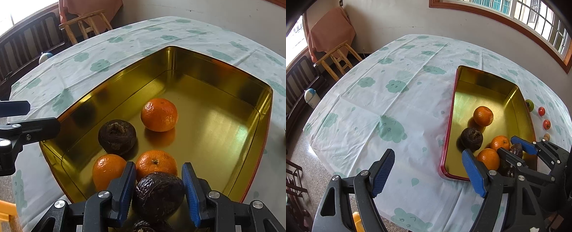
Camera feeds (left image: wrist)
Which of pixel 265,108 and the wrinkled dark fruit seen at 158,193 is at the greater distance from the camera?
Pixel 265,108 sits farther back.
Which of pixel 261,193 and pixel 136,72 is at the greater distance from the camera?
Pixel 136,72 sits farther back.
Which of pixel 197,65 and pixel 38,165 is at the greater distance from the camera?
Pixel 197,65 sits farther back.
